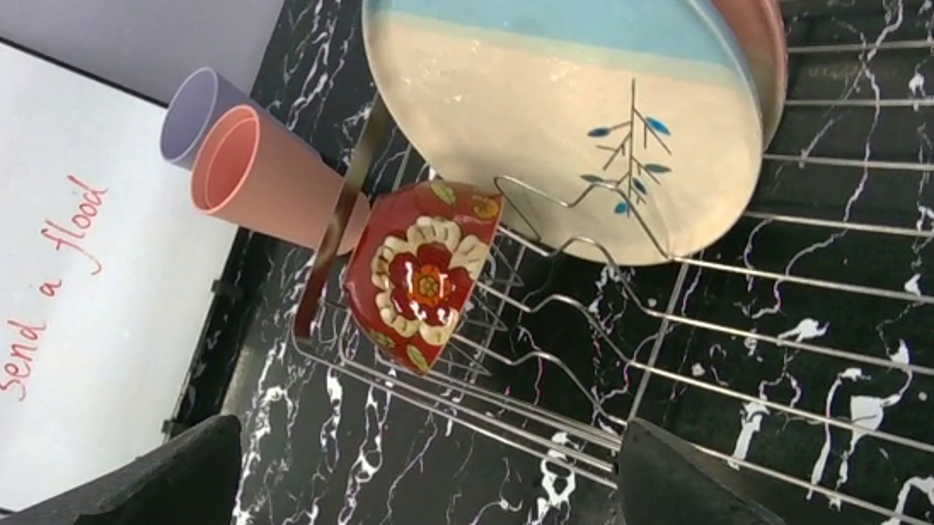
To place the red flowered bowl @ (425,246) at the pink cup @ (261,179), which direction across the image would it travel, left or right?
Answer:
left
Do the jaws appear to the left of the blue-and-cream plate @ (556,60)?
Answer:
yes
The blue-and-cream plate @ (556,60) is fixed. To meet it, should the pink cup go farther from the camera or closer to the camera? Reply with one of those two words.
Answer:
closer
